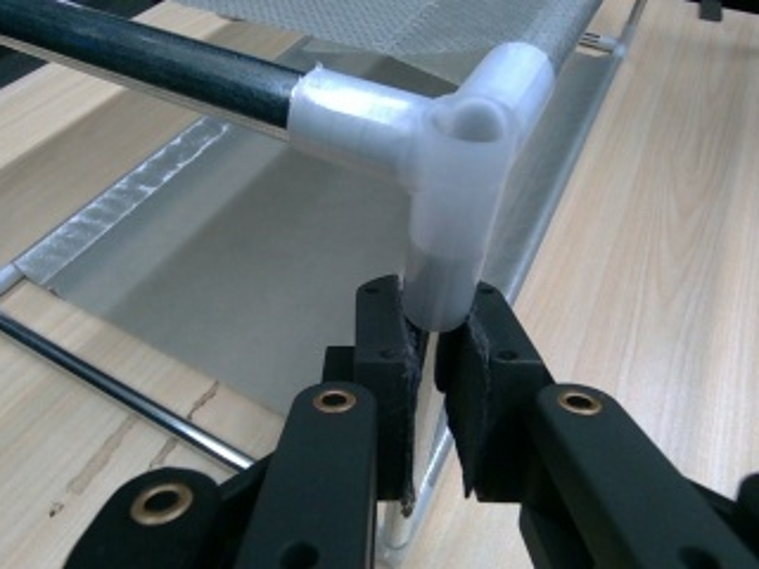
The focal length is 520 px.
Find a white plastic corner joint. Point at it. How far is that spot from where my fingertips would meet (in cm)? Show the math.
Where the fingertips would meet: pixel (423, 318), depth ≈ 11.4 cm
White plastic corner joint: pixel (456, 152), depth ≈ 6.7 cm
Forward = object depth - fingertip depth = 6.7 - 11.4 = -4.7 cm
Right of the fingertips ≈ 0.0 cm
Down from the fingertips ≈ -2.5 cm
Total distance = √(forward² + right² + down²) = √((-4.7)² + 0.0² + (-2.5)²) = 5.3 cm
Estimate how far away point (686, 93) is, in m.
0.432
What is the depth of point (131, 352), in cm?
27.3
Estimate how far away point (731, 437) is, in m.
0.245
